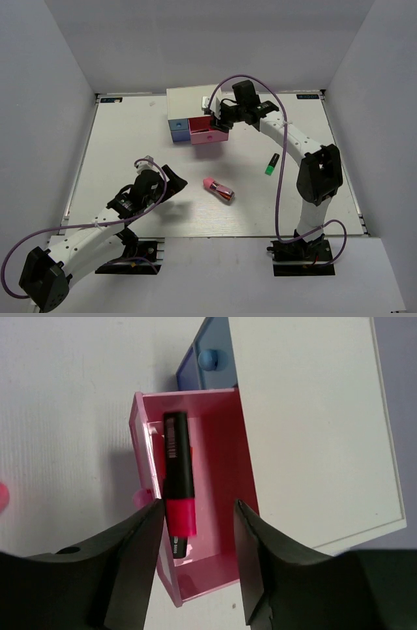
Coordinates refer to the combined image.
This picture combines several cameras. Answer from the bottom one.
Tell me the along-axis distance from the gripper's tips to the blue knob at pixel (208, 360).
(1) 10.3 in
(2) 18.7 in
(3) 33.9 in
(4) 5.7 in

(4) 5.7 in

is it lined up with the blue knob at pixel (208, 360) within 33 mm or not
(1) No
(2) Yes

(2) Yes

